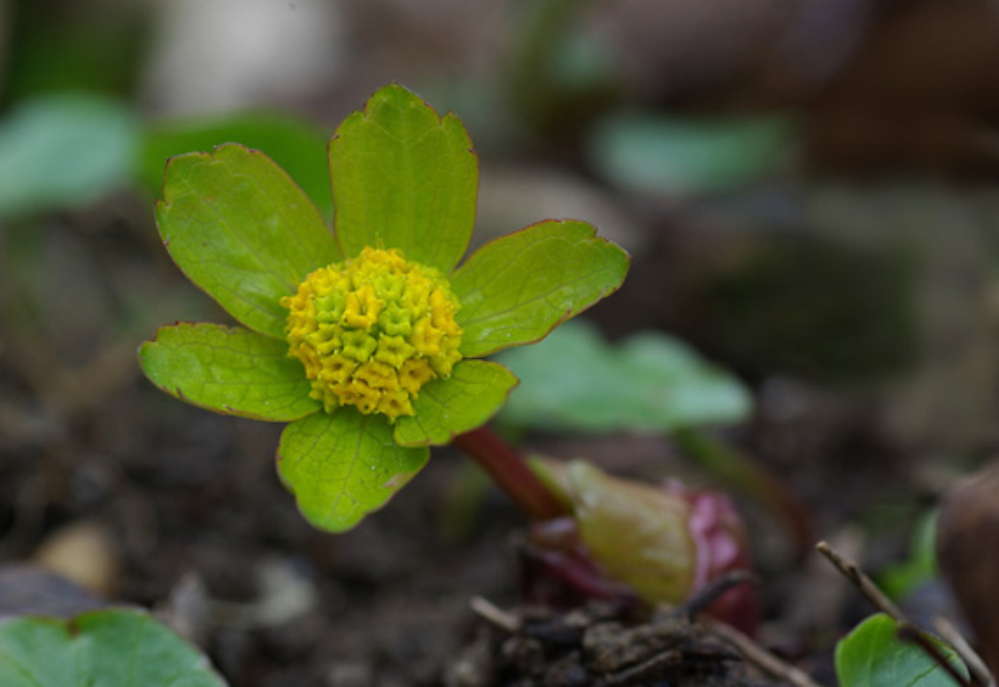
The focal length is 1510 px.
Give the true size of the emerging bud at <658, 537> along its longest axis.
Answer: About 1.1 cm.
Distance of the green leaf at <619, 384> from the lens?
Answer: About 9.0 cm.
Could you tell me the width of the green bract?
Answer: About 2.0 cm.
